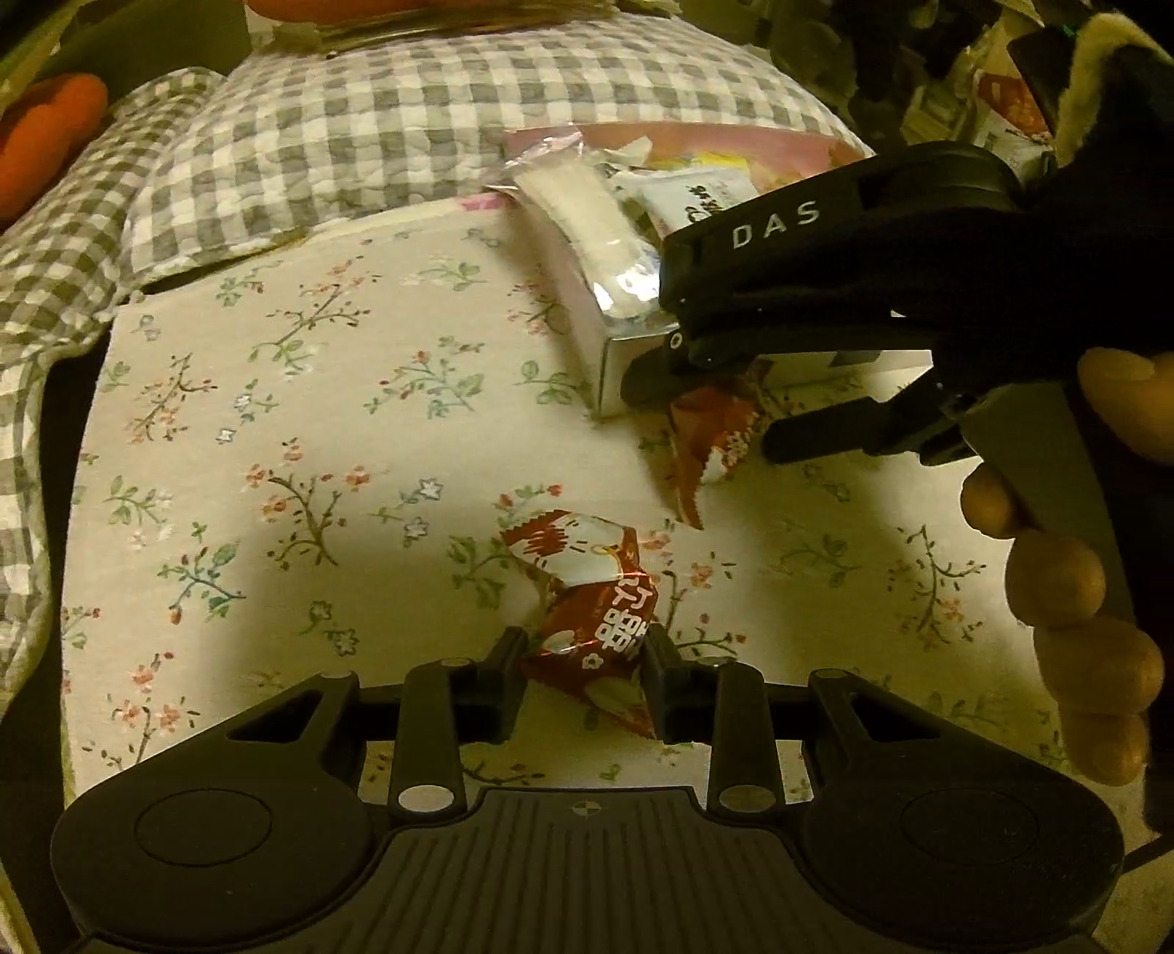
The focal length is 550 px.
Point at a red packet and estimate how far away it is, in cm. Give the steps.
Pixel: (593, 630)
Edges: (538, 633), (652, 616)
Apparent size = sqrt((652 - 538)^2 + (633 - 616)^2) = 115 px
True size ≈ 3.0 cm
Distance from the camera = focal length * true size / apparent size = 550 * 3.0 / 115 = 14.3 cm
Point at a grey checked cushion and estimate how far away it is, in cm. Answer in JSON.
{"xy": [299, 144], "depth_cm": 23.0}
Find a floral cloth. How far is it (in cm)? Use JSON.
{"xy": [320, 432], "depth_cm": 20.0}
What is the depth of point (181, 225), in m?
0.215
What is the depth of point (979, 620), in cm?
18.1
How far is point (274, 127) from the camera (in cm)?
22.3
